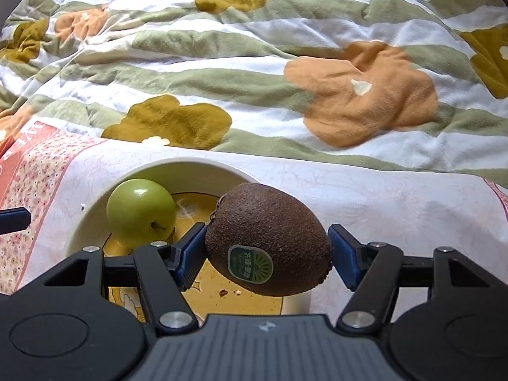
Considering only the brown kiwi and the apple, is the apple in the foreground or the background?
a) the background b) the foreground
a
If a pointer landed on the brown kiwi when it was meant for the apple, which direction would correct it, left or right?
a) left b) right
a
Is the apple lost if only the left half of the frame is kept?
a) yes b) no
b
